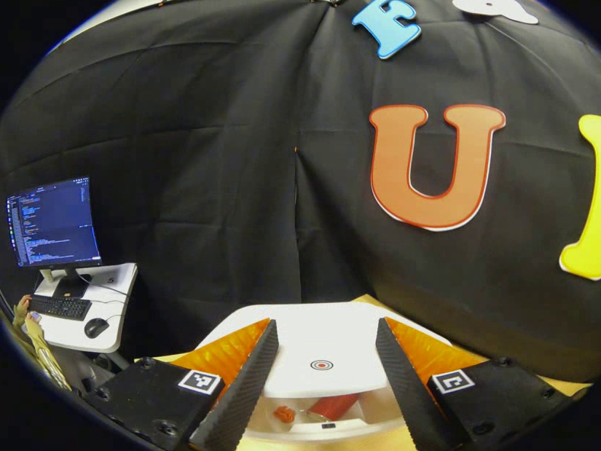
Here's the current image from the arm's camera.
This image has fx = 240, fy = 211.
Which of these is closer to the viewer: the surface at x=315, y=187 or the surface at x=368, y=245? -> the surface at x=368, y=245
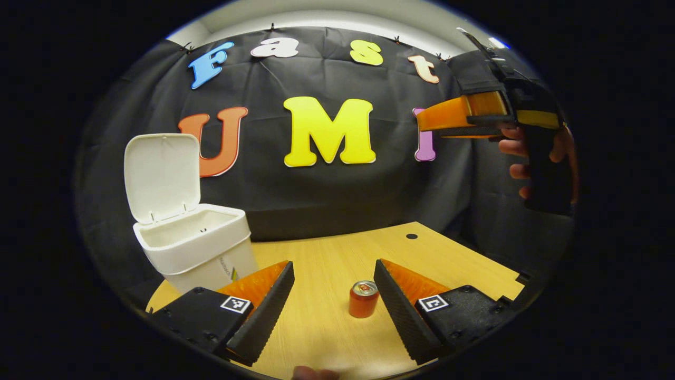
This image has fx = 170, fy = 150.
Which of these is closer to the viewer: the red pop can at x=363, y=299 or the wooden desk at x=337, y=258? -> the red pop can
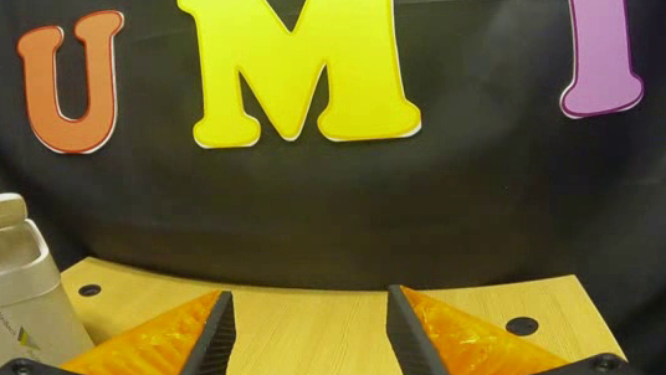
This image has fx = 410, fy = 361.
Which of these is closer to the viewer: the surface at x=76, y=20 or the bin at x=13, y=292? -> the bin at x=13, y=292
